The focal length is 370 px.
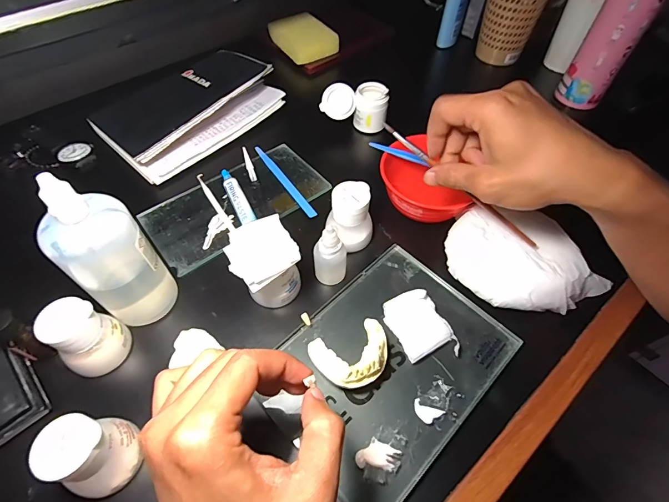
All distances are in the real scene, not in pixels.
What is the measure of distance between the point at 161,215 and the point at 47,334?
0.174 meters

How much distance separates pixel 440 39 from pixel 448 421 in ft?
2.005

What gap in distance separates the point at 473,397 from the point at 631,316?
17.3 cm

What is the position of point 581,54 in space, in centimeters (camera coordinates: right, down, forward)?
(33.8, -26.9, 50.2)

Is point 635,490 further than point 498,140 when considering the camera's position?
Yes

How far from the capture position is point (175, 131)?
43.0 cm

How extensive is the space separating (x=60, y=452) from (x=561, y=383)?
371mm

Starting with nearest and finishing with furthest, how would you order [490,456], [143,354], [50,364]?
[490,456]
[50,364]
[143,354]

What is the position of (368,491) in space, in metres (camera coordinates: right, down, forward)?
(0.025, 0.175, 0.268)

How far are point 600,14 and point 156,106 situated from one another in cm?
58.0

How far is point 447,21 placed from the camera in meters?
0.610

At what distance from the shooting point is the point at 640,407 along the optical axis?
101.0cm

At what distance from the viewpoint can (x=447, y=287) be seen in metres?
0.362

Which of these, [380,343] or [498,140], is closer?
[498,140]

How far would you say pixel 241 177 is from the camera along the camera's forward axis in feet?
1.449

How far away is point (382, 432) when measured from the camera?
0.934 ft

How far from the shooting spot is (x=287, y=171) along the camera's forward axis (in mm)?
453

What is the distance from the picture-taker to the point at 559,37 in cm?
57.2

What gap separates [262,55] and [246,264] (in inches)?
17.96

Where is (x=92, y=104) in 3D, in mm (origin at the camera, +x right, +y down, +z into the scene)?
(-334, -202, 508)

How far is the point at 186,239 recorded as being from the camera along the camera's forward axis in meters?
0.393

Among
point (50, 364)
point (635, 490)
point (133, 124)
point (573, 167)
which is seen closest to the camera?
point (573, 167)

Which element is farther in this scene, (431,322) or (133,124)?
(133,124)
